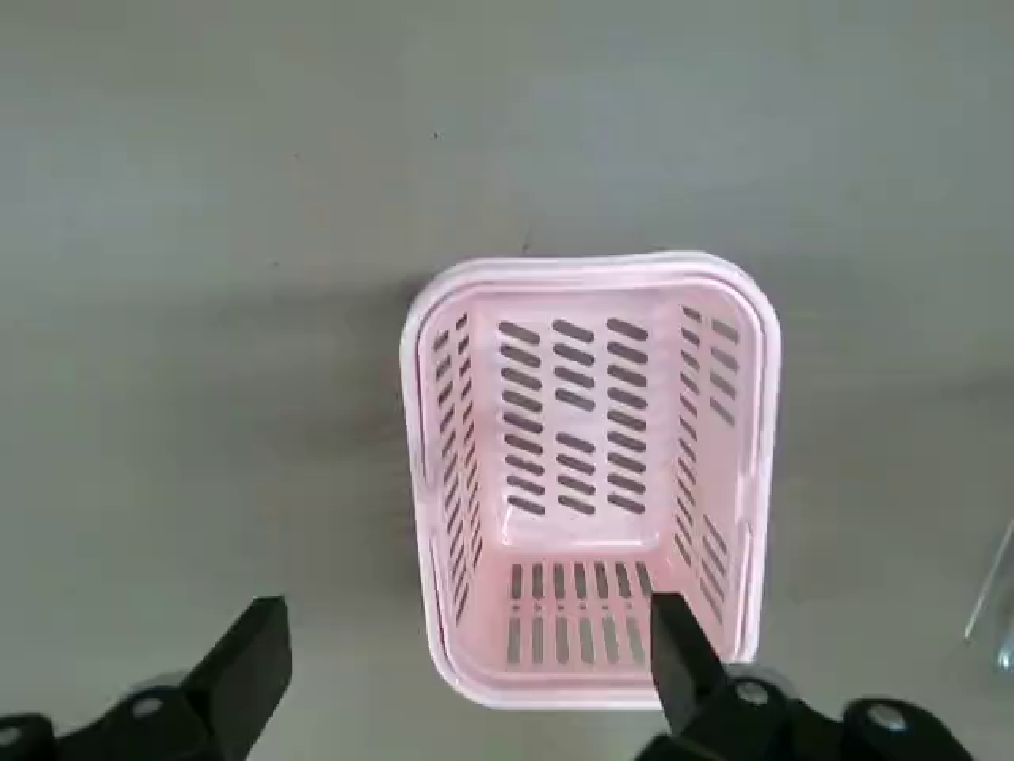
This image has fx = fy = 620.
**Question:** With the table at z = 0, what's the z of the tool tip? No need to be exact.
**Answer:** The drop is 33 centimetres.

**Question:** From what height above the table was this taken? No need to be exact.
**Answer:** It's 47 centimetres up.

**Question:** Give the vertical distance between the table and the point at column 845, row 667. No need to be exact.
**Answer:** Its height is 0 centimetres.

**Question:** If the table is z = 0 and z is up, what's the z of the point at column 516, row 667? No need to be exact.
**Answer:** Its height is 13 centimetres.

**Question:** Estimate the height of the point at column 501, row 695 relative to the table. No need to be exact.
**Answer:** It's 15 centimetres up.

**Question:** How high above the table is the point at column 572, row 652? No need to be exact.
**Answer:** Its height is 11 centimetres.

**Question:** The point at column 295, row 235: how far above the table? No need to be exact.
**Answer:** Its height is 0 centimetres.

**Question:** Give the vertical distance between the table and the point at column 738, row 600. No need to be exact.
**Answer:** Its height is 15 centimetres.

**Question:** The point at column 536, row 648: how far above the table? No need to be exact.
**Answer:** It's 11 centimetres up.

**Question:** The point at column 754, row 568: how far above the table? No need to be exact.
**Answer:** It's 15 centimetres up.

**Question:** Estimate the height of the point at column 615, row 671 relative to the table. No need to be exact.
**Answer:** Its height is 13 centimetres.

